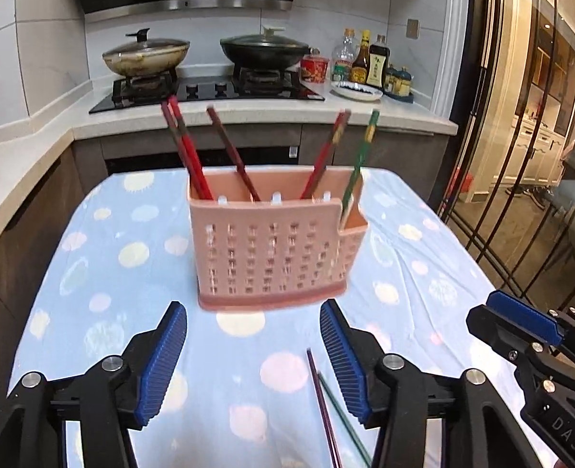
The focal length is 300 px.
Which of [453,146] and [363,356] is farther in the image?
[453,146]

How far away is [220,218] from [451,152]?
1.152m

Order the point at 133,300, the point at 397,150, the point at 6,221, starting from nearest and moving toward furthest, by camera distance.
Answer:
the point at 133,300 → the point at 6,221 → the point at 397,150

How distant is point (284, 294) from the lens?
333 mm

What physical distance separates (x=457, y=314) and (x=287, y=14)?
132.8 centimetres

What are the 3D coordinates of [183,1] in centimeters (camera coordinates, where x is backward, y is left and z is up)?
(-87.1, 39.0, 95.2)

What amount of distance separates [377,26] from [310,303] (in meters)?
1.477

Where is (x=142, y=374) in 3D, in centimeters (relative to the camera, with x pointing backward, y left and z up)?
(-7.1, 4.1, -4.2)

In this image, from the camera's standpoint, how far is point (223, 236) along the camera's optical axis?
0.261 metres

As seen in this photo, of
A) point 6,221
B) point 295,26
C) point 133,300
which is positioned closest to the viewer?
point 133,300

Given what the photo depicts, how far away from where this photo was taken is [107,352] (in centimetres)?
25.5

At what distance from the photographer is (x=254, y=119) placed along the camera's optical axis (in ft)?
2.550

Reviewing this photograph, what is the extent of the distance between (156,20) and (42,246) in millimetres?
1044

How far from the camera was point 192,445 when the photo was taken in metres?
0.205

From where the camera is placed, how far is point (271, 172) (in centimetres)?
30.1

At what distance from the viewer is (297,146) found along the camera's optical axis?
34.77 inches

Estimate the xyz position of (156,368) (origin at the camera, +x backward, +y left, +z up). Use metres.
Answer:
(-0.078, 0.040, -0.042)

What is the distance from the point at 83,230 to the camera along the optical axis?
393 mm

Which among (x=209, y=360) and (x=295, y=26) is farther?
(x=295, y=26)

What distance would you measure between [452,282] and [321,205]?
290 millimetres

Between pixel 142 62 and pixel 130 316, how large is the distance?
0.823 meters

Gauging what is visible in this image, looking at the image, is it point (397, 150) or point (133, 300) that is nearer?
point (133, 300)

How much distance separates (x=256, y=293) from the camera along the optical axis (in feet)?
1.054
